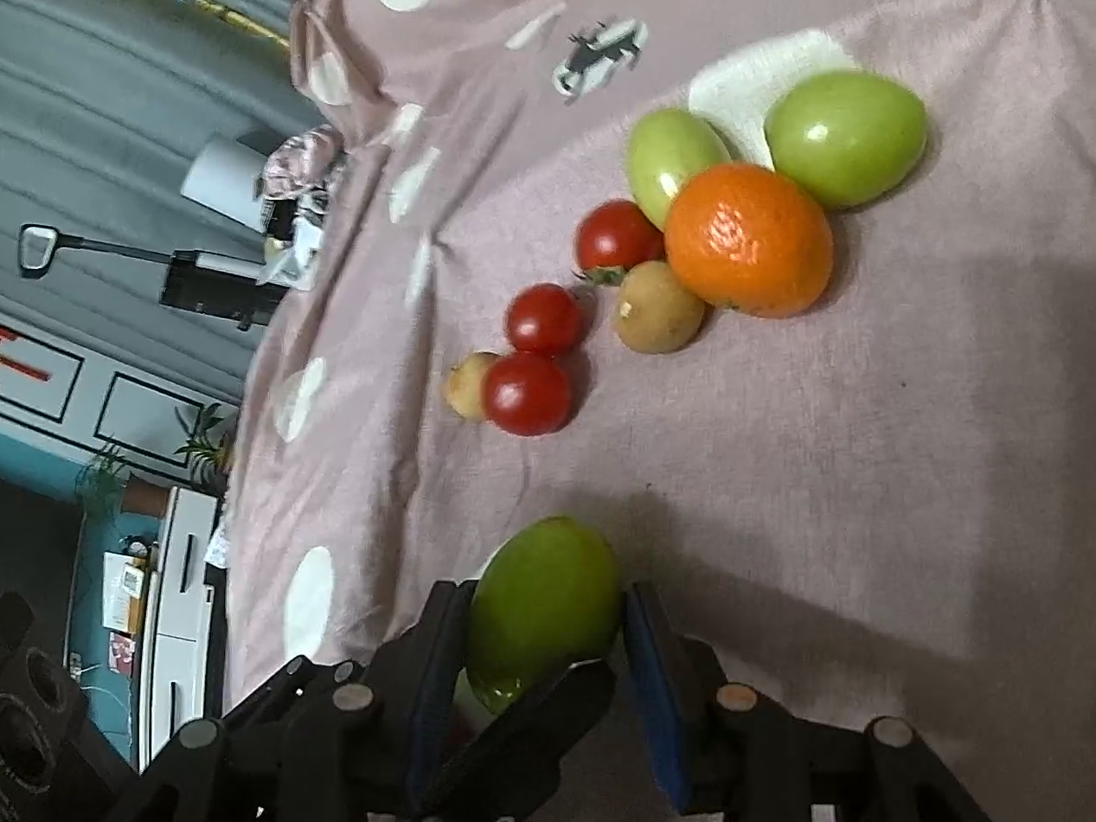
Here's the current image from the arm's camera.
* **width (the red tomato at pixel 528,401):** 2.9 cm
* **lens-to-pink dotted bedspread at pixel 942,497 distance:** 8.7 cm
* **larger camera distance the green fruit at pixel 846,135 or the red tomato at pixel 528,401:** the red tomato
